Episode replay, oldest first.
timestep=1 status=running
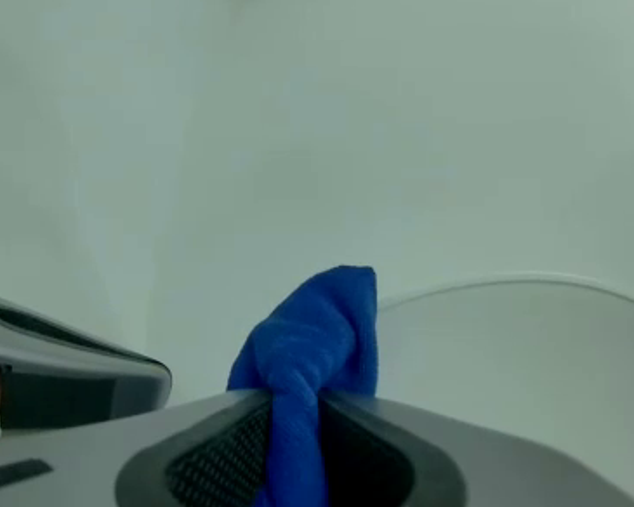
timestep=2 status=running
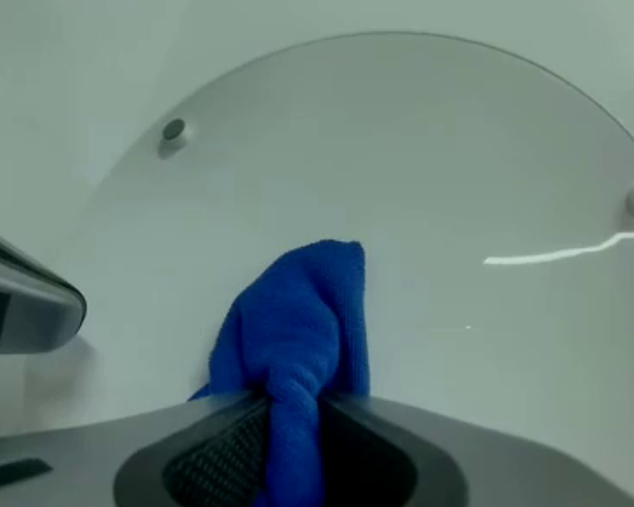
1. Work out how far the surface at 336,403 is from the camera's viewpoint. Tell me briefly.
Maybe 3.5 inches.
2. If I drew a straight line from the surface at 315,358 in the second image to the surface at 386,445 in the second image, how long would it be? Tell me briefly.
Somewhere around 1.8 inches.
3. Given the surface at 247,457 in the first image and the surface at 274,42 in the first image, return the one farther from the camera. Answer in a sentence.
The surface at 274,42 in the first image, it's more distant.
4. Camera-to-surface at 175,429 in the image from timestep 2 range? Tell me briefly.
Around 2.3 inches.
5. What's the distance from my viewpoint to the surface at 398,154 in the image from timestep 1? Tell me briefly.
Looks like 16.4 inches.
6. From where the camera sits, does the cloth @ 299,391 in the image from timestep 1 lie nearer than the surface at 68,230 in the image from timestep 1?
Yes.
